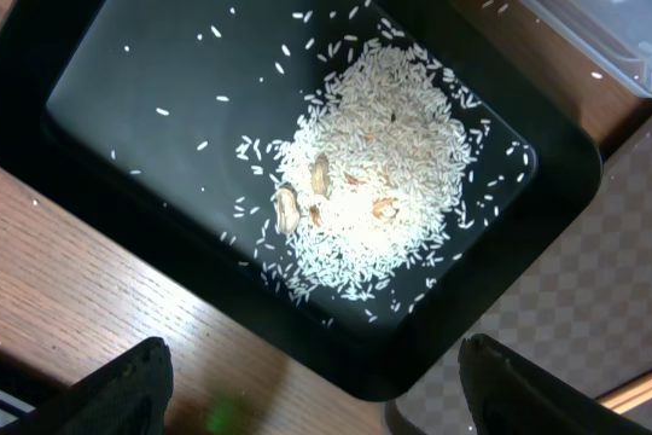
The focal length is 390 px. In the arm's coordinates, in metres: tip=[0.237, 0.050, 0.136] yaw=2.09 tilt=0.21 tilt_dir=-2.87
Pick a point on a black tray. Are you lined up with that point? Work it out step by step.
Black tray: at (59, 104)
Spot straight below the gripper: (299, 215)
Offset right in the picture ≈ -0.133 m
Offset up in the picture ≈ 0.062 m
Picture right, in the arm's axes = (cos(yaw), sin(yaw)) = (cos(2.09), sin(2.09)) = (-0.496, 0.868)
Picture up, in the arm's axes = (-sin(yaw), cos(yaw)) = (-0.868, -0.496)
Move = offset right × picture right + offset up × picture up = -0.133 × (-0.496, 0.868) + 0.062 × (-0.868, -0.496) = (0.012, -0.146) m
Target = tip + move = (0.237, 0.050) + (0.012, -0.146) = (0.249, -0.096) m
Length of the move = √(0.012² + (-0.146)²) = 0.146 m
Lined up (within 0.02 m)? 0.146 ≥ 0.02, so no
